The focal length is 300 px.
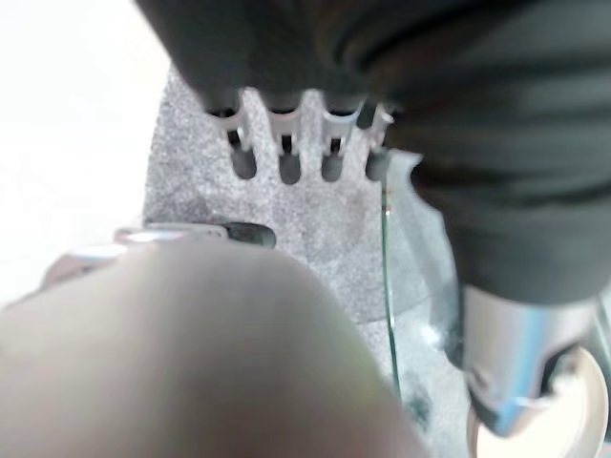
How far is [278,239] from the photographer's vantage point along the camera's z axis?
2.245 ft

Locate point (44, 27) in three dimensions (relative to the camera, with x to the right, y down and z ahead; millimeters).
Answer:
(-523, -434, 566)

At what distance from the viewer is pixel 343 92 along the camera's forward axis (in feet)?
0.346

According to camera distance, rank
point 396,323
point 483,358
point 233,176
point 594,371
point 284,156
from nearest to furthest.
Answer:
point 483,358 < point 284,156 < point 594,371 < point 233,176 < point 396,323

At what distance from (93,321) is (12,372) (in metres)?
0.034

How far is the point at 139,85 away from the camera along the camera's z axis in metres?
0.608

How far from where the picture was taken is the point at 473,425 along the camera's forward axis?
0.312 meters

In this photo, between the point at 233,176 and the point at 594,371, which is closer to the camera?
the point at 594,371

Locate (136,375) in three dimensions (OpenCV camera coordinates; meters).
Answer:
(-0.071, 0.052, 0.121)

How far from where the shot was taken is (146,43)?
1.980 feet

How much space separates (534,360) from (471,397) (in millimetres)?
47

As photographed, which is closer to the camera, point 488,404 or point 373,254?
point 488,404

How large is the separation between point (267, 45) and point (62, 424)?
0.138 m

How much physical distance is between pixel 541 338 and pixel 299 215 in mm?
610

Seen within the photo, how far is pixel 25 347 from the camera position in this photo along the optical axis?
0.398 feet

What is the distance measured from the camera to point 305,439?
11.6 cm

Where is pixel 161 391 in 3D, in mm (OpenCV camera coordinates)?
(-60, 57, 119)

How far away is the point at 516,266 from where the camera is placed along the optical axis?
8.7cm

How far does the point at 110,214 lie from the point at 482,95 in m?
0.720

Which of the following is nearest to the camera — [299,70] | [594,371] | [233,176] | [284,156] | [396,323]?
[299,70]

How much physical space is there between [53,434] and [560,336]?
0.167 m

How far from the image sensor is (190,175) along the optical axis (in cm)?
63.8
